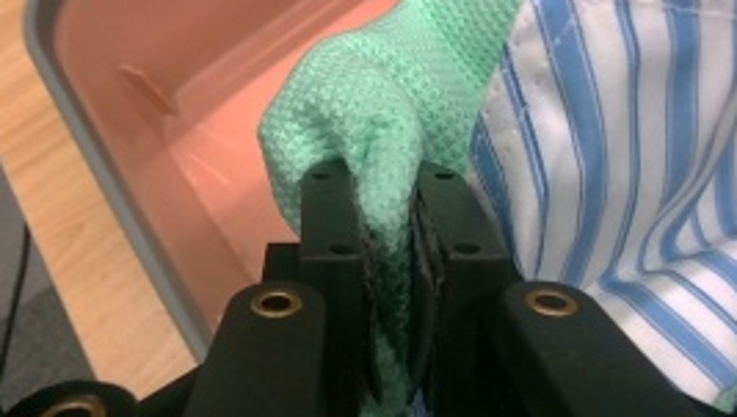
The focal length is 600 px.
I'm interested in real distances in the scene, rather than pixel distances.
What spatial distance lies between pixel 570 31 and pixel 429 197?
0.037 m

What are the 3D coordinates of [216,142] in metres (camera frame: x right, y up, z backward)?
(-0.069, 0.030, -0.269)

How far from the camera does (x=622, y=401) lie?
0.185 feet

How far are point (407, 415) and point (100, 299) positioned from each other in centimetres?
20.1

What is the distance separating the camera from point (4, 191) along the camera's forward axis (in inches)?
42.30

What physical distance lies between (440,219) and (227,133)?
0.662 ft

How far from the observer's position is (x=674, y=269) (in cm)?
10.9

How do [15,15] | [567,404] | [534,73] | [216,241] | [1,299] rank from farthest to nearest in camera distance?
[1,299]
[15,15]
[216,241]
[534,73]
[567,404]

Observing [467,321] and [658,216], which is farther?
[658,216]

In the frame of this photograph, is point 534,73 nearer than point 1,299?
Yes

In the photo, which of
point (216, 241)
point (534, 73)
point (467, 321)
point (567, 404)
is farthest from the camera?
point (216, 241)

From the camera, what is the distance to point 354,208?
87 millimetres

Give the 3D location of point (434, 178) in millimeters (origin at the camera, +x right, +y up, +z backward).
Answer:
(10, 5, -97)

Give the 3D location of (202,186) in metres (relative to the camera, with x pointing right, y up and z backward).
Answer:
(-0.074, 0.010, -0.262)

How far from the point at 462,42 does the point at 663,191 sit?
0.049m

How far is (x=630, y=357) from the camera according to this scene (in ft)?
0.206

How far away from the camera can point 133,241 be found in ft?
0.535

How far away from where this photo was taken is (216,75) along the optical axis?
0.281 metres

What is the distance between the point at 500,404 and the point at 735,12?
77mm

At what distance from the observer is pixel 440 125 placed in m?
0.112

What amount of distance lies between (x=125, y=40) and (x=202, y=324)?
0.146 meters

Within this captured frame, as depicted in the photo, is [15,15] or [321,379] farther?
[15,15]

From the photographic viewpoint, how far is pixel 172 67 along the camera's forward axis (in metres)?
0.268
